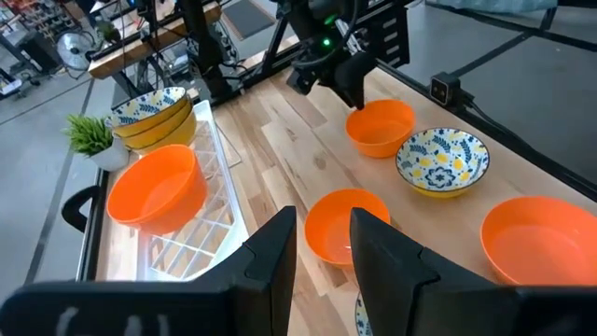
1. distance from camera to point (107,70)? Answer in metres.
1.78 m
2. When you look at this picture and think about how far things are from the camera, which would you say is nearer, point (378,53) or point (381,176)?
point (381,176)
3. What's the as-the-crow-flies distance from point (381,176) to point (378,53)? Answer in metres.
0.57 m
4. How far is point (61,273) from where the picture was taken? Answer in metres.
1.96 m
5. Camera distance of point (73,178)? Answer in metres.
2.75 m
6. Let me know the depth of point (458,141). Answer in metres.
0.45 m
